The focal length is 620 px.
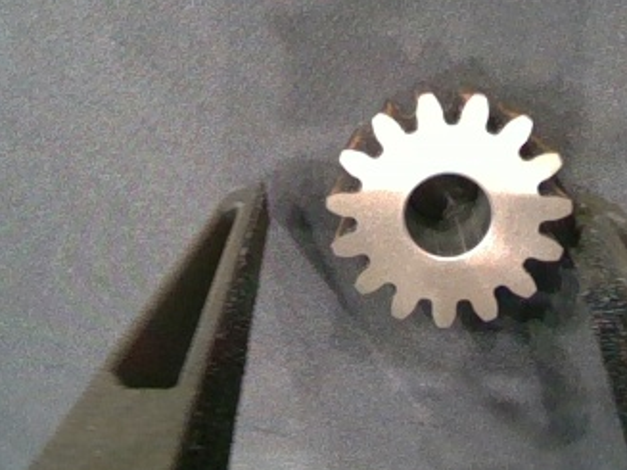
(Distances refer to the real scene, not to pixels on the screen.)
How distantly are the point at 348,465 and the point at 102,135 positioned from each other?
3.73 inches

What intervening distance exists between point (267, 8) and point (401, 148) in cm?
4.0

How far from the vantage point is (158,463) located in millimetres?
69

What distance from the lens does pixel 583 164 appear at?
12.2 cm

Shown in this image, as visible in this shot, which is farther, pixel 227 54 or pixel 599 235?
pixel 227 54

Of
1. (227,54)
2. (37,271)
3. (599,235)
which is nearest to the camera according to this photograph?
(599,235)

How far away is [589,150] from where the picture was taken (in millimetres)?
121

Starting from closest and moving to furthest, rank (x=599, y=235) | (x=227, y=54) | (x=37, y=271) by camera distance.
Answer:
1. (x=599, y=235)
2. (x=227, y=54)
3. (x=37, y=271)

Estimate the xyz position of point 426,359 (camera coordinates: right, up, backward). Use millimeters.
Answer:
(26, -28, -140)

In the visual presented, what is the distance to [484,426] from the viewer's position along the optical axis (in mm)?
144

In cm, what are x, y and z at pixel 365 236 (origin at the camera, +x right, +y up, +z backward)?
(1.0, 0.0, -11.4)

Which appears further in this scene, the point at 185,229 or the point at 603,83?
the point at 185,229

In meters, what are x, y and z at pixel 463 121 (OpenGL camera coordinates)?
(0.026, 0.020, -0.107)

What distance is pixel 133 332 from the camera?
0.087 metres

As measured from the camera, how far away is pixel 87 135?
0.442 ft

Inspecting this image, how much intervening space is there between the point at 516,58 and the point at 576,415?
3.23 inches

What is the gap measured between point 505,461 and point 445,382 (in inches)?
1.01

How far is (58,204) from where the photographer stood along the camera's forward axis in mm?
140

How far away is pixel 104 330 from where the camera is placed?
14.8 cm

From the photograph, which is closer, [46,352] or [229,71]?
[229,71]

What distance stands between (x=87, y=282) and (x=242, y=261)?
2.28 inches

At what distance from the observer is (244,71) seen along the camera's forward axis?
4.97 inches

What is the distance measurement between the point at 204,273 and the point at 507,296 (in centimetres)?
6.8
